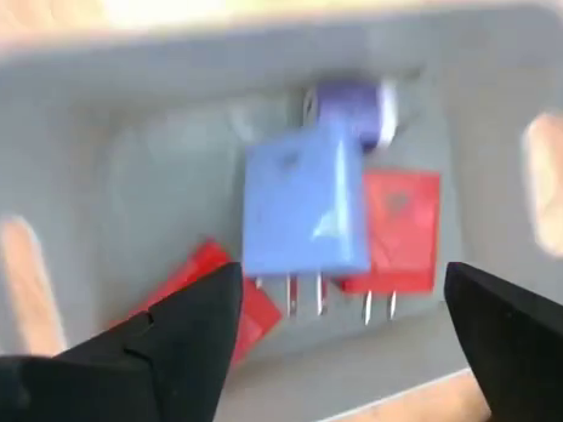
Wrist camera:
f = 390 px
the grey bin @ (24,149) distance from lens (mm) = 132
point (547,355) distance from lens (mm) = 65
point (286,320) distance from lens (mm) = 192
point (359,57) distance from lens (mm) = 154
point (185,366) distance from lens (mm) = 70
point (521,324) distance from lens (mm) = 71
